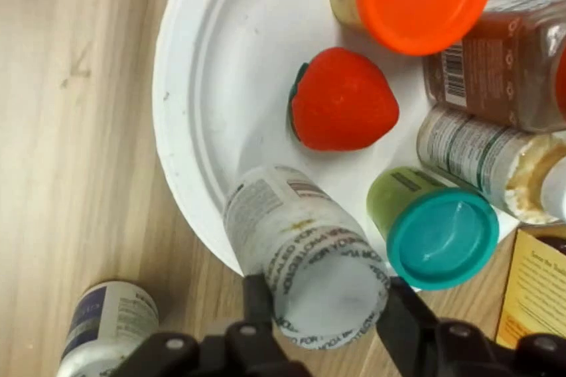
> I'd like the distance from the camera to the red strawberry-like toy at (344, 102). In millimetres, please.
The depth is 200 millimetres.
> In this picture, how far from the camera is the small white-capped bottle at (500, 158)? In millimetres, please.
Looks like 195 millimetres.
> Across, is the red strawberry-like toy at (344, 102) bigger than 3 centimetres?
yes
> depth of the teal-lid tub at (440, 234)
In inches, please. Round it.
Looks like 9 inches.
